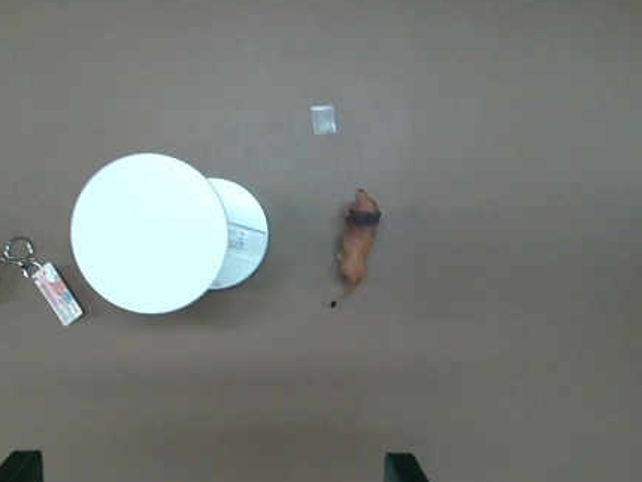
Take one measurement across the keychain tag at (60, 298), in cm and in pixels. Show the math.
True size ≈ 7.3 cm
Edge pixels: (39, 267), (75, 320)
Size in pixels = √((75 − 39)² + (320 − 267)²) = 64 px
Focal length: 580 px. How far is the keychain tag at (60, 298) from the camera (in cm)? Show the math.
Depth = focal length × true size / size in pixels = 580 × 7.3 / 64 = 66.2 cm
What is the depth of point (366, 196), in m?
0.578
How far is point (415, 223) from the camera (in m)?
0.640
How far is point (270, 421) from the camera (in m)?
0.656
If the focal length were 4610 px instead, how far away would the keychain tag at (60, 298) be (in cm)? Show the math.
Depth = focal length × true size / size in pixels = 4610 × 7.3 / 64 = 525.8 cm
